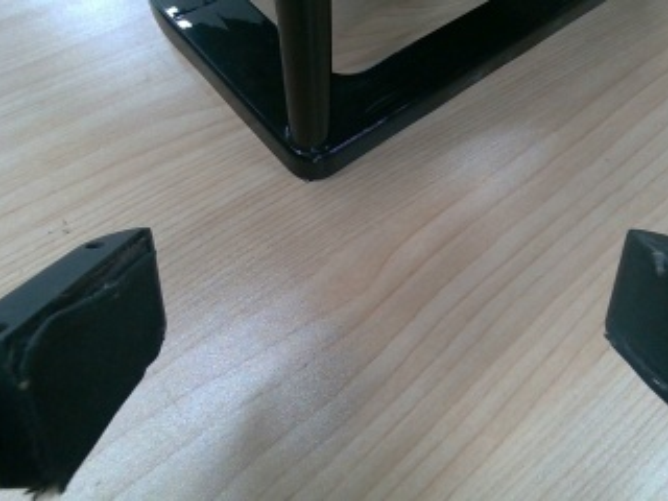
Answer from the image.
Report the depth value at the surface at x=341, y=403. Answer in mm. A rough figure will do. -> about 146 mm
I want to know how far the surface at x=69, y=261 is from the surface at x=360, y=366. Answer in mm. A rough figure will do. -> about 98 mm
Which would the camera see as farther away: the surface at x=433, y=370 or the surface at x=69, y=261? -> the surface at x=433, y=370
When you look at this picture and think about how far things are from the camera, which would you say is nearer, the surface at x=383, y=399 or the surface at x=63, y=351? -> the surface at x=63, y=351
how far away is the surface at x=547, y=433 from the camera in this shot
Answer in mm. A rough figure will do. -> about 141 mm
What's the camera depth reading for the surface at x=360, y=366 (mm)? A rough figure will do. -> about 151 mm
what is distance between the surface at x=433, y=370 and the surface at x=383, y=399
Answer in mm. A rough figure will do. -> about 20 mm
